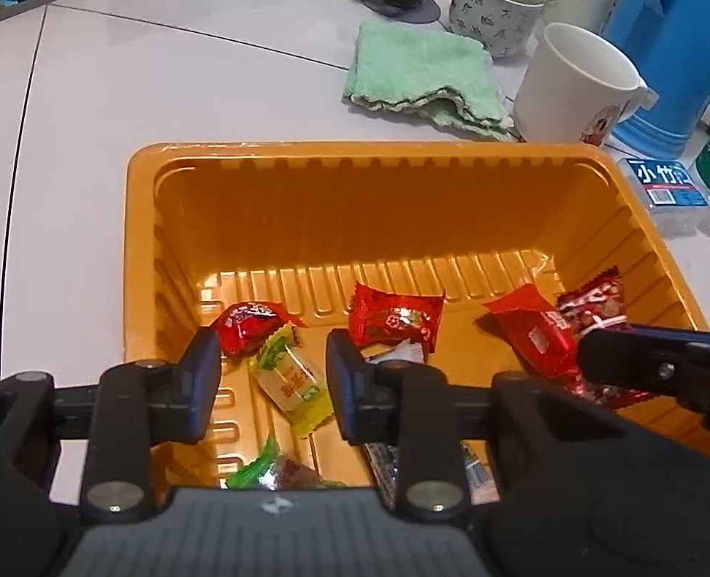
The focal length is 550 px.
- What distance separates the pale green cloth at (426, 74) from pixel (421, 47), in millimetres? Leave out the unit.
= 40
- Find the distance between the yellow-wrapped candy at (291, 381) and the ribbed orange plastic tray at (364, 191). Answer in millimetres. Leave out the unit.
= 99
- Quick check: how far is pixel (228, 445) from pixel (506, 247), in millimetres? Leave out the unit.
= 200
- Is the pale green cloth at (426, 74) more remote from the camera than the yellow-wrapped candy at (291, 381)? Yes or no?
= Yes.
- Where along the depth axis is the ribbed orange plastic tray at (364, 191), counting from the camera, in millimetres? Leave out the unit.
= 265
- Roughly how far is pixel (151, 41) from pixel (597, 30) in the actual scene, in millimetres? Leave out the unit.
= 426
